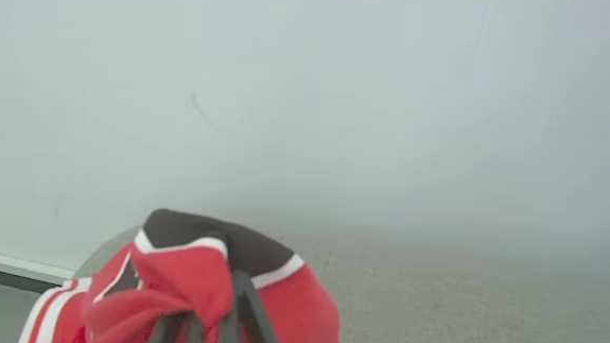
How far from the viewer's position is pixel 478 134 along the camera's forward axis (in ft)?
1.542

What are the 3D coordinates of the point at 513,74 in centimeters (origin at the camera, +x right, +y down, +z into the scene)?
(15.4, -7.0, 44.3)

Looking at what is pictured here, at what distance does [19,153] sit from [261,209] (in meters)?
0.278

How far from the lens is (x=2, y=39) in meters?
0.474

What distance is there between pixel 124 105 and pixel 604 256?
465 mm

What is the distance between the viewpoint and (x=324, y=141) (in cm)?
49.0

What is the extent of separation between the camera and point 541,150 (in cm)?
47.0

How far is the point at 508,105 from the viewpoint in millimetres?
455

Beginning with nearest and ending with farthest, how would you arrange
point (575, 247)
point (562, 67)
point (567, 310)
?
point (567, 310) < point (562, 67) < point (575, 247)

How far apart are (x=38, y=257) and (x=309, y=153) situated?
1.284ft

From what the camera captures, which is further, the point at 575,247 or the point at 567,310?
the point at 575,247

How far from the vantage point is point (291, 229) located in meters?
0.542

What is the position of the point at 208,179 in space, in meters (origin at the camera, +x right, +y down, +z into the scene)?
(-0.098, 0.007, 0.524)

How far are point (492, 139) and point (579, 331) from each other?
6.95 inches

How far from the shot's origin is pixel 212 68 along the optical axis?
46.7 cm

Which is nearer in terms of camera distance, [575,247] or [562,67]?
[562,67]

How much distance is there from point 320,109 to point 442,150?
10.9cm

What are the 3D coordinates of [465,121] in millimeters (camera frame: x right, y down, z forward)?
(127, -38, 466)

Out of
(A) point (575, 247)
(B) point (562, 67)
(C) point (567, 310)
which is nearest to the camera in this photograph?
(C) point (567, 310)

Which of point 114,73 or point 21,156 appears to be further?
point 21,156

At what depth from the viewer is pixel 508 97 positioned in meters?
0.452

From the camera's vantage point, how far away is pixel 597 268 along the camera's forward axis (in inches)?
20.51

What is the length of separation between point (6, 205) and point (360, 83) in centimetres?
43.6
